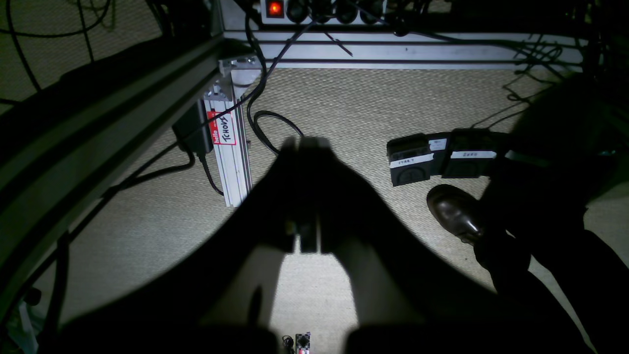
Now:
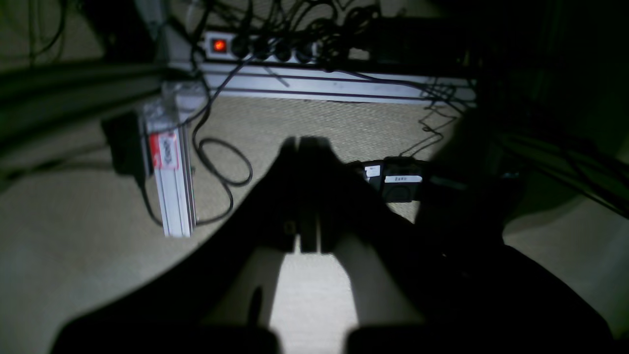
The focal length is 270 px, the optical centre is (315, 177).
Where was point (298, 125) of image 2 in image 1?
[357, 95]
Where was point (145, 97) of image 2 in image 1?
[205, 83]
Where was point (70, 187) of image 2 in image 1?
[139, 158]
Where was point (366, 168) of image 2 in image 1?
[430, 141]
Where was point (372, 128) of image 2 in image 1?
[444, 97]
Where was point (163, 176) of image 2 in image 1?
[222, 151]
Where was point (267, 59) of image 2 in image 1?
[328, 21]
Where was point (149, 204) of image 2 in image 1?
[210, 175]
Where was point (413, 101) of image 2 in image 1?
[501, 66]
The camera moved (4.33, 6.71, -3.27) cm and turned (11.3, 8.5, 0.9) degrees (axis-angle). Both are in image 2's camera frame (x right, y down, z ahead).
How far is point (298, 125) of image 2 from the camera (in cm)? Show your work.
Match in image 1: (357, 95)
Lens distortion: small
Without the rotation = (357, 95) rotated by (-11.3, -8.5, -0.9) degrees = (315, 151)
Disparity in y = 151 - 125 = 26 px
Pixels from centre = 151 - 177 = -26 px
Depth = (focal length × move down - pixels from centre × move ahead) / disparity = (270 × 6.71 - (-26) × (-3.27)) / 26 = (1811.7 - 85.02) / 26 = 1726.68 / 26 = 66.4 cm
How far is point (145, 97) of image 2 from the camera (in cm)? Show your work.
Match in image 1: (205, 83)
Lens distortion: small
Without the rotation = (205, 83) rotated by (-11.3, -8.5, -0.9) degrees = (161, 137)
Disparity in y = 137 - 97 = 40 px
Pixels from centre = 137 - 177 = -40 px
Depth = (focal length × move down - pixels from centre × move ahead) / disparity = (270 × 6.71 - (-40) × (-3.27)) / 40 = (1811.7 - 130.8) / 40 = 1680.9 / 40 = 42.0 cm
